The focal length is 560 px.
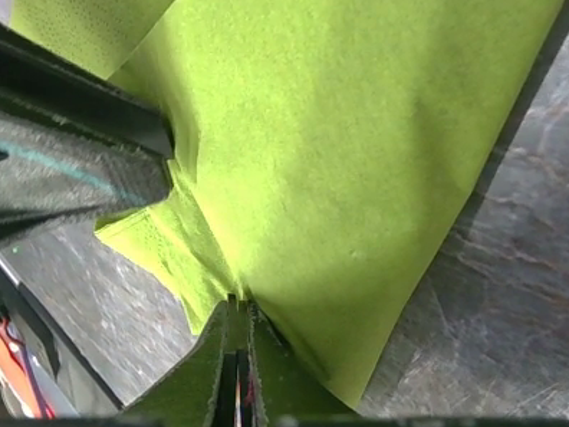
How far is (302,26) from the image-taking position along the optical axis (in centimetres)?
9.3

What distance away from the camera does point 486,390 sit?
0.107 m

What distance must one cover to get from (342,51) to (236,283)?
70mm

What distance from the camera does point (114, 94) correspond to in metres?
0.129

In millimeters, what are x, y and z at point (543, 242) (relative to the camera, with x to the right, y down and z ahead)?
(38, 4, 85)

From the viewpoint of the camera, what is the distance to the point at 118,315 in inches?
10.22

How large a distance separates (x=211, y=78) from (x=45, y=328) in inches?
14.01

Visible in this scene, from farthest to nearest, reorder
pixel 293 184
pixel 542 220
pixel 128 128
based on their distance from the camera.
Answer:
pixel 128 128
pixel 293 184
pixel 542 220

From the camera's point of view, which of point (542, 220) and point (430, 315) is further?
point (430, 315)

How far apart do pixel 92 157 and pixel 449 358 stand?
84 mm

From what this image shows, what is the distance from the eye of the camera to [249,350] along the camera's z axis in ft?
0.351

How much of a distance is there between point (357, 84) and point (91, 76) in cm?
6.8

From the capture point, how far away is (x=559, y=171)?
0.078 metres

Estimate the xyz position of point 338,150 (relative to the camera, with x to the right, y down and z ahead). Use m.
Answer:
(0.009, -0.011, 0.098)

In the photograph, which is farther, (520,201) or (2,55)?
(2,55)

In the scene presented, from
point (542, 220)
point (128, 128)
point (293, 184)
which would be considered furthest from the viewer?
point (128, 128)

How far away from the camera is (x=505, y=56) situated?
0.075 metres

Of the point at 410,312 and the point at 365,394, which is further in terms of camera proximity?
the point at 365,394

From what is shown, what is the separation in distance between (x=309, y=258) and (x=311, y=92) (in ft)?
0.109

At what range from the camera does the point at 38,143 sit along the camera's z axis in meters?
0.112

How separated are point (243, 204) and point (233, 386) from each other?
1.64 inches

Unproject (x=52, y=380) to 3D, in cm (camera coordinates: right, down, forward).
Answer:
(-21.3, 15.3, 49.6)

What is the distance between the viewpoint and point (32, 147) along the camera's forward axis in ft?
0.371
